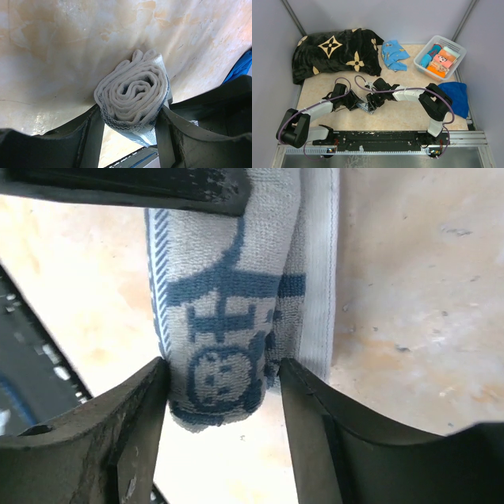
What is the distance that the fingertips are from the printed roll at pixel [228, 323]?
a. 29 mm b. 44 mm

a

